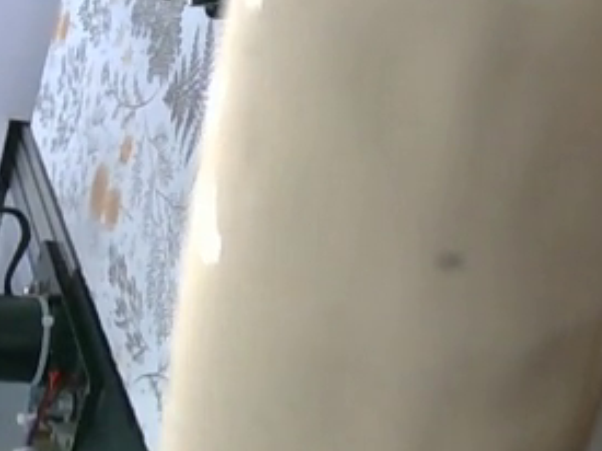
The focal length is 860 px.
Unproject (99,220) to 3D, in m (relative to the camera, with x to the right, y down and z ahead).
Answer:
(-0.132, -0.002, 0.596)

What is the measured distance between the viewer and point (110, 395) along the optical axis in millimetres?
528

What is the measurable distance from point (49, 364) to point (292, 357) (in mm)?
591

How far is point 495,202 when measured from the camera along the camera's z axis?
0.06m

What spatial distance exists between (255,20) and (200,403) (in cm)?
2.7

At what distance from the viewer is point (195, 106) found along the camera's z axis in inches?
18.45

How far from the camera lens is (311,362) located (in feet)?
0.19

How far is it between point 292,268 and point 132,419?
0.45 meters

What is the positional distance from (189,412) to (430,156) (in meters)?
0.03

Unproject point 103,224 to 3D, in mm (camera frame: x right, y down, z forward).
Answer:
(-126, 1, 585)

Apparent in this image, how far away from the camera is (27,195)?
817mm

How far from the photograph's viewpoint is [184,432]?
2.49 inches

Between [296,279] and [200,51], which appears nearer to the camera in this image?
[296,279]

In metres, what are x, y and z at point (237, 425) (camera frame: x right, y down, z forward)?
(-0.004, 0.014, 0.060)

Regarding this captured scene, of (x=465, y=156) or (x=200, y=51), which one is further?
(x=200, y=51)

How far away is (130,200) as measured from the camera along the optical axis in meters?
0.54

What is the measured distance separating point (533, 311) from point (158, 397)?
1.363 feet

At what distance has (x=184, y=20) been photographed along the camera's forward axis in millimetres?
502

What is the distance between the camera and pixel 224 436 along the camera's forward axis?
61 mm
